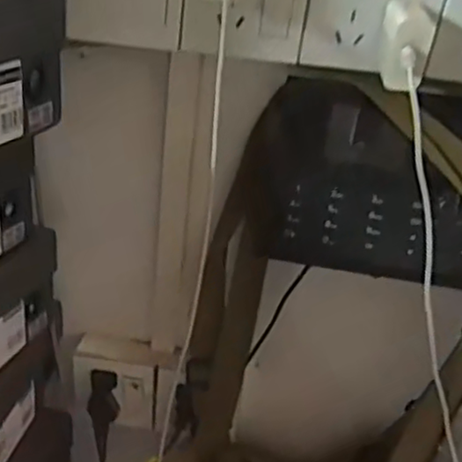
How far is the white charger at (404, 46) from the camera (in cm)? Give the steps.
Edge pixels: (412, 0), (401, 92)
Real size ≈ 5.7 cm
Size in pixels = √((412 − 401)² + (92 − 0)²) = 93 px
Focal length ≈ 680 px
Distance from the camera = focal length × real size / size in pixels = 680 × 5.7 / 93 = 41.7 cm
